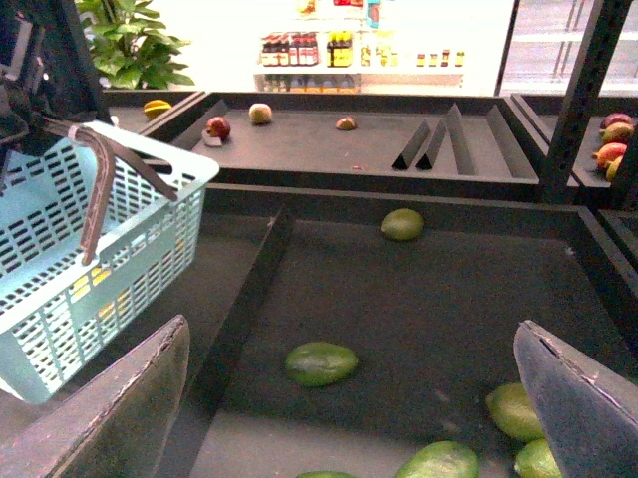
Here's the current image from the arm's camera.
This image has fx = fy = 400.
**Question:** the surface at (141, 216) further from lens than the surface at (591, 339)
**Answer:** Nope

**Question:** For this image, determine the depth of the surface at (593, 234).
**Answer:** 726 mm

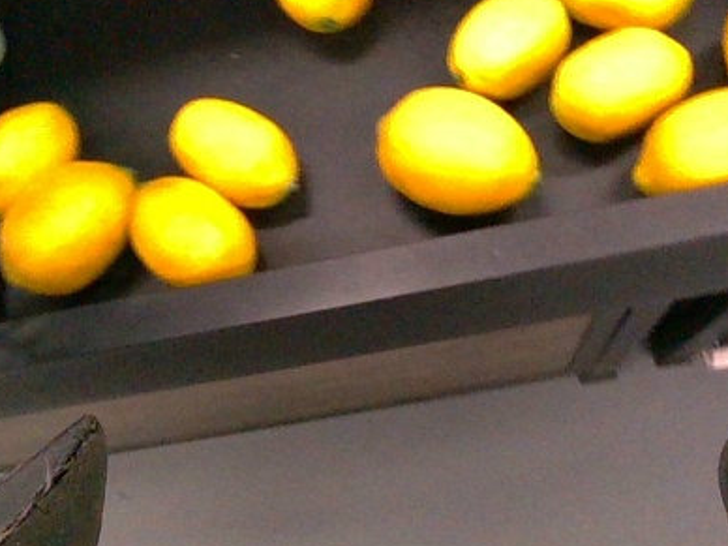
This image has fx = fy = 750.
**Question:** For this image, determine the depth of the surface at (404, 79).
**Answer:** 494 mm

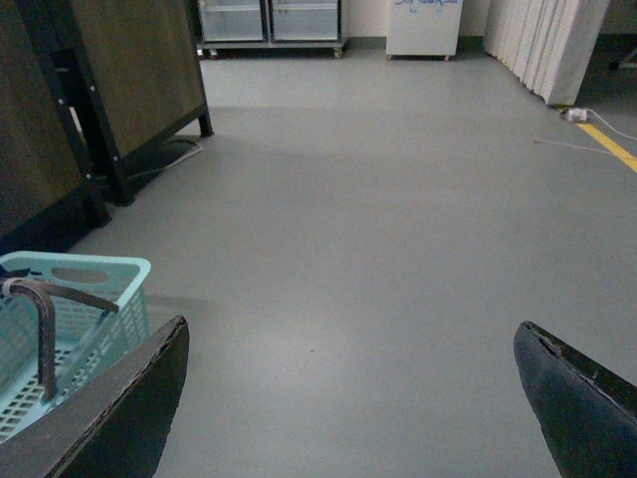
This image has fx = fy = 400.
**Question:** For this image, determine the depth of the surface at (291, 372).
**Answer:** 719 mm

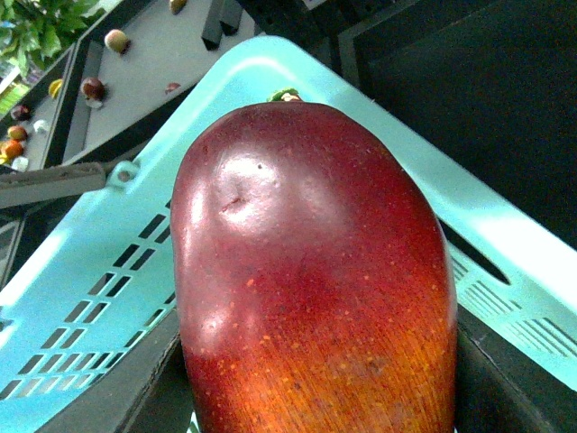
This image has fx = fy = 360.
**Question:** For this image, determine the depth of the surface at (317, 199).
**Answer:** 67 mm

